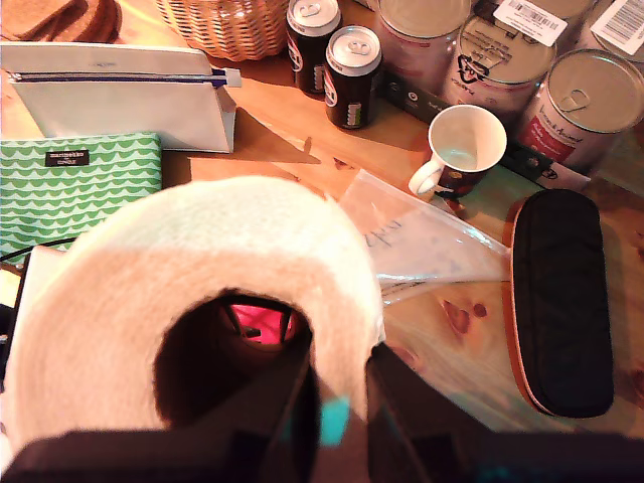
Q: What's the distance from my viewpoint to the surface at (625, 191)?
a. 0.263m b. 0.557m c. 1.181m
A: b
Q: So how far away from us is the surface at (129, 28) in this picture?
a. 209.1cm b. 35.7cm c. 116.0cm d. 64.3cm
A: d
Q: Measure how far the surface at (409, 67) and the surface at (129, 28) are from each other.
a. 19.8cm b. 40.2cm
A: b
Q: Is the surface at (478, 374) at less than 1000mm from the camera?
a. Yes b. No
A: a
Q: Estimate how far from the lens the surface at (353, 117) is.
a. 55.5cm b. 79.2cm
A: a
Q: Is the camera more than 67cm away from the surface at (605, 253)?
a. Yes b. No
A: b
